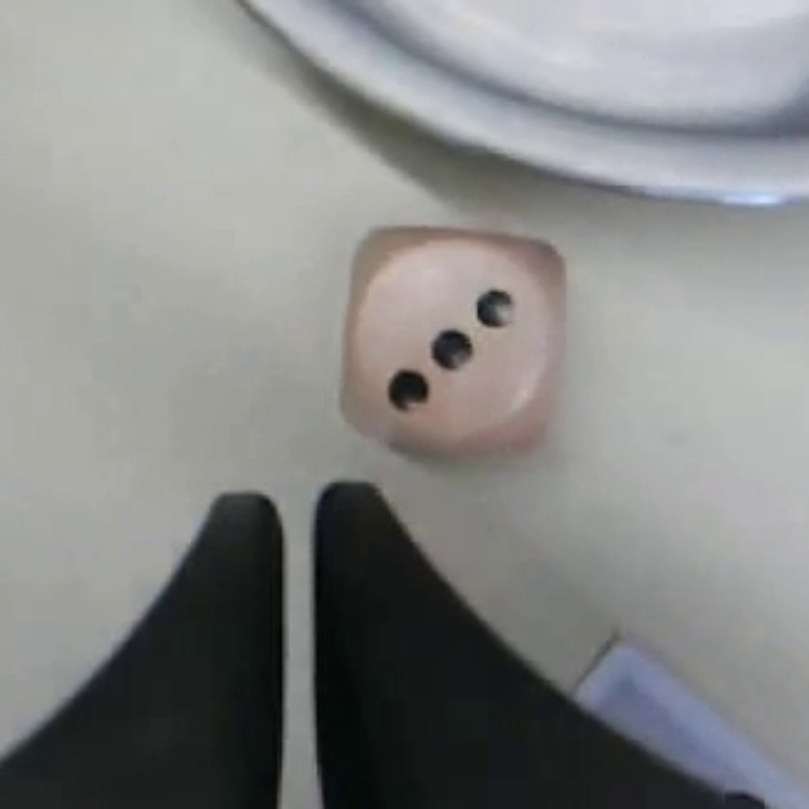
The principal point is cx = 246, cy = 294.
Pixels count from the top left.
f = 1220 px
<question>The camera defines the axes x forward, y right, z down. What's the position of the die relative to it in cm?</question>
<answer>(16.7, 2.9, 0.2)</answer>
